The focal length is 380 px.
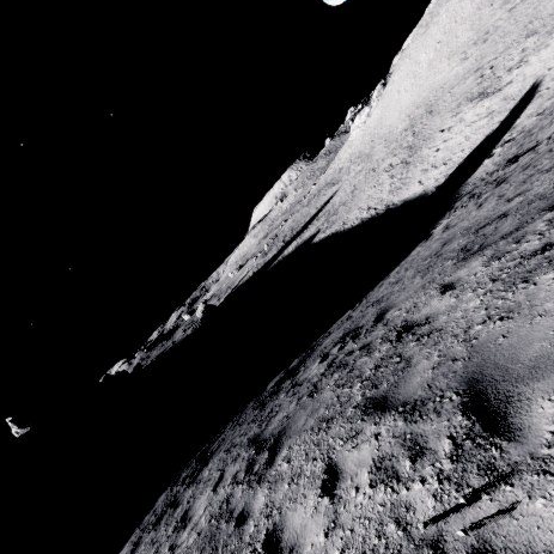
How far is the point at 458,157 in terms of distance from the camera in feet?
106

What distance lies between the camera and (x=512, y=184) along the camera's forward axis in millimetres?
11460

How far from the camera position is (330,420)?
5.69m

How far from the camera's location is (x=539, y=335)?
3.71 m

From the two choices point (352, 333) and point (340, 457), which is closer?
point (340, 457)

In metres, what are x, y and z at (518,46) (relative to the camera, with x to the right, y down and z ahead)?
(19.85, -18.90, 36.67)

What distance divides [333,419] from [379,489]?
2.16m

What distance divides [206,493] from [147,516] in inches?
153

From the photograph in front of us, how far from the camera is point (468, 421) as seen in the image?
3.37 meters

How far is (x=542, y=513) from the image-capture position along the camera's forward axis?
2267 millimetres

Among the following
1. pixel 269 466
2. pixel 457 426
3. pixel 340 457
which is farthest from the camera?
pixel 269 466

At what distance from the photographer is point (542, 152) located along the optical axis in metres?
12.3

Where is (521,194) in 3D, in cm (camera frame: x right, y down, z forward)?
(536, -175, 940)

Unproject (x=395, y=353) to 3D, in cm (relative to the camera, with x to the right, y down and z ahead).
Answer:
(186, 125, 622)

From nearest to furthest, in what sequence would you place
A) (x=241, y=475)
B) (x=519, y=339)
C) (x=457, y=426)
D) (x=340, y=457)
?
(x=457, y=426) < (x=519, y=339) < (x=340, y=457) < (x=241, y=475)

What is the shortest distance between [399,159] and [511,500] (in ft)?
161

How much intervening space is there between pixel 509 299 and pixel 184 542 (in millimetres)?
6288

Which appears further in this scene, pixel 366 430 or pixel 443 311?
pixel 443 311

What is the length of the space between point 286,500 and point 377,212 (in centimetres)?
3898

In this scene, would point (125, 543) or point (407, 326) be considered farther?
point (125, 543)

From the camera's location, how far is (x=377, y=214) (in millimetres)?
40702

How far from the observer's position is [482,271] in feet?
20.8

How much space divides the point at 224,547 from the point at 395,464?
3.08 meters
